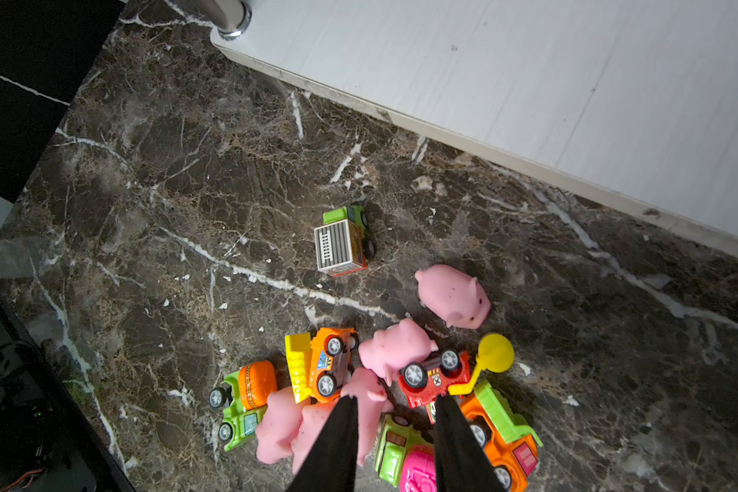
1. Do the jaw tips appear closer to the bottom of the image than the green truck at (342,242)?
yes
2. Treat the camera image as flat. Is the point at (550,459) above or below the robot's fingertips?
below
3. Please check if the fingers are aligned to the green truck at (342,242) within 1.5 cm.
no
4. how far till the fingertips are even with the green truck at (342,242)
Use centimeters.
10.9 cm
